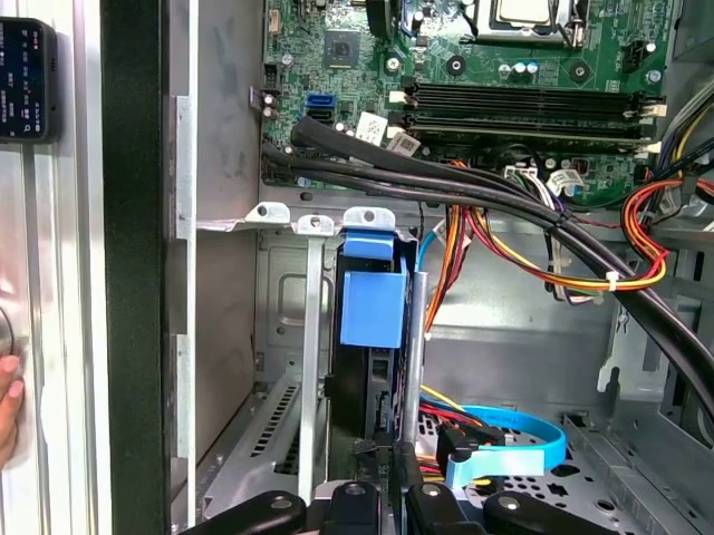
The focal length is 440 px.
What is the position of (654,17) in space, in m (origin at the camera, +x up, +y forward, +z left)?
(0.153, 0.260, -0.177)

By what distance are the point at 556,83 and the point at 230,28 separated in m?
0.19

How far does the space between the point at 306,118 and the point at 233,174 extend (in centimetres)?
5.3

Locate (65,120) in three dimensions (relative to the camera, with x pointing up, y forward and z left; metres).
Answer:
(0.106, 0.305, 0.204)

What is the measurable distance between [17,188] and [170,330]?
0.862 feet

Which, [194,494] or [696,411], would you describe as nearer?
[194,494]

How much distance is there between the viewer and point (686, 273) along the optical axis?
0.24 m

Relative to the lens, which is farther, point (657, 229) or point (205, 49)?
point (657, 229)

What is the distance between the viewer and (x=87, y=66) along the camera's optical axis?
0.30 meters

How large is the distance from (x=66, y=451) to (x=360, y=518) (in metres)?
0.34

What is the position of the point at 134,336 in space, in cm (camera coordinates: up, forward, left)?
(-2.0, 14.0, 7.1)

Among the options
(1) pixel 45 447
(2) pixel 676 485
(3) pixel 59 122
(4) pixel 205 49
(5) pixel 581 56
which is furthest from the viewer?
(1) pixel 45 447

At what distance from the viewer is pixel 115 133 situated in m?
0.13

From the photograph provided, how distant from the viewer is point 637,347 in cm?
24.4

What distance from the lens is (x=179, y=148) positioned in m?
0.14

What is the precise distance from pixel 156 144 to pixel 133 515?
124mm

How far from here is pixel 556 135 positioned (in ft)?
0.80

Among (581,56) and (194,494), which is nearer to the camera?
(194,494)

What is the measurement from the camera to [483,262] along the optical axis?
0.30 metres

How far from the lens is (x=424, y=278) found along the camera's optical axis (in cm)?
15.9

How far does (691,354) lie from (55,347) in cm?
39.9

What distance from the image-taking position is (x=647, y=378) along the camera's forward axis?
0.808 ft

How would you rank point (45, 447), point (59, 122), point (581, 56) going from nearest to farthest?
point (581, 56) < point (59, 122) < point (45, 447)
